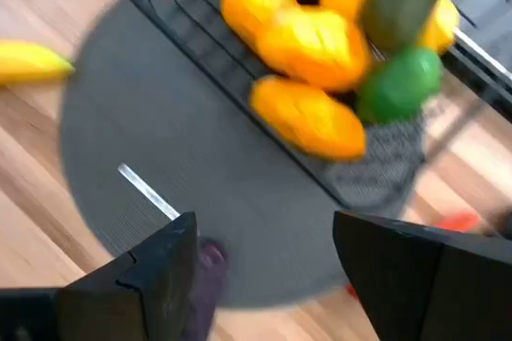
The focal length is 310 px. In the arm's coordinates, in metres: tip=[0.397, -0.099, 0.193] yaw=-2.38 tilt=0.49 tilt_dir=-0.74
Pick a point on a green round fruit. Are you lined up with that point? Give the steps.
Green round fruit: pixel (404, 80)
Where the gripper would land: (256, 216)
Error right in the image ≈ 0.111 m
Error up in the image ≈ 0.103 m
Image right, in the arm's axes = (cos(yaw), sin(yaw)) = (cos(-2.38), sin(-2.38)) = (-0.724, -0.690)
Image up, in the arm's axes = (-sin(yaw), cos(yaw)) = (0.690, -0.724)
Move = error right * image right + error up * image up = 0.111 * (-0.724, -0.690) + 0.103 * (0.690, -0.724) = (-0.009, -0.151) m
Goal = tip + move = (0.397, -0.099) + (-0.009, -0.151) = (0.388, -0.250) m
Length of the move = sqrt((-0.009)^2 + (-0.151)^2) = 0.151 m
Lined up (within 0.02 m)? 0.151 >= 0.02, so no
